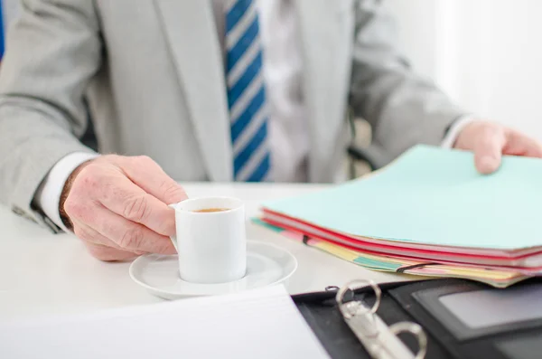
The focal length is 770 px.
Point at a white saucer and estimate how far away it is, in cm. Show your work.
Location: (177, 288)
Opposite edges: (134, 279), (296, 265)
Size in the image = sqrt((296 - 134)**2 + (279 - 265)**2) = 163 px
True size ~ 12.4 cm
Depth = focal length * true size / size in the image = 770 * 12.4 / 163 = 58.6 cm
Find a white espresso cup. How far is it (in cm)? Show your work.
Location: (210, 240)
Opposite edges: (206, 198), (215, 282)
Size in the image = sqrt((215 - 206)**2 + (282 - 198)**2) = 84 px
True size ~ 6.1 cm
Depth = focal length * true size / size in the image = 770 * 6.1 / 84 = 55.9 cm
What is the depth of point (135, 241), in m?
0.595
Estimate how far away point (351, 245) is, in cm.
63.7
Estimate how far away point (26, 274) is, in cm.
61.1
